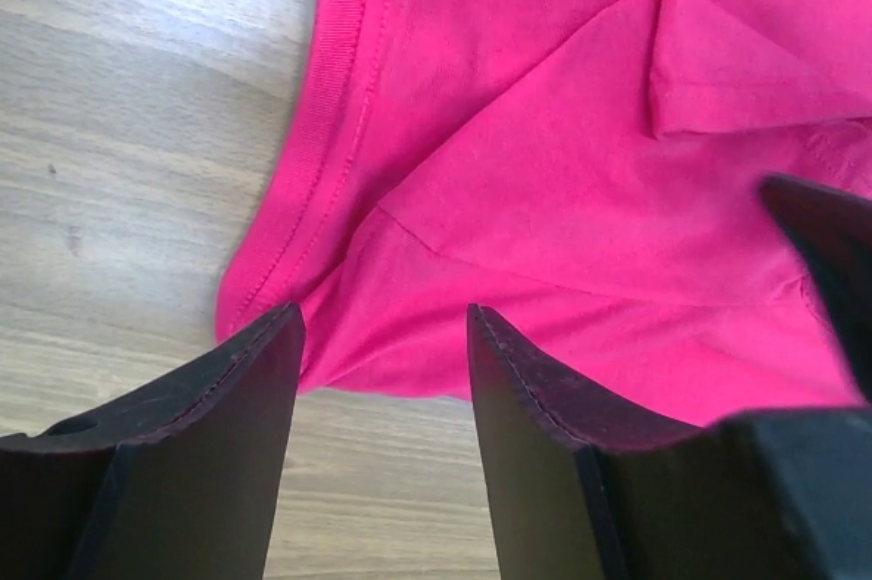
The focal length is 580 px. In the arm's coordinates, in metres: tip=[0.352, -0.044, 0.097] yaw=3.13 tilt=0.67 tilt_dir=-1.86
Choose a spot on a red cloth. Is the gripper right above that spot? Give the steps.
Red cloth: at (560, 81)
Spot straight below the gripper: (349, 248)
Offset right in the image ≈ 0.083 m
Offset up in the image ≈ 0.062 m
Image right, in the arm's axes = (cos(yaw), sin(yaw)) = (cos(3.13), sin(3.13)) = (-1.000, 0.012)
Image up, in the arm's axes = (-sin(yaw), cos(yaw)) = (-0.012, -1.000)
Move = offset right × image right + offset up × image up = 0.083 × (-1.000, 0.012) + 0.062 × (-0.012, -1.000) = (-0.084, -0.061) m
Target = tip + move = (0.352, -0.044) + (-0.084, -0.061) = (0.268, -0.105) m
Length of the move = √((-0.084)² + (-0.061)²) = 0.104 m
Lined up (within 0.02 m)? 0.104 ≥ 0.02, so no
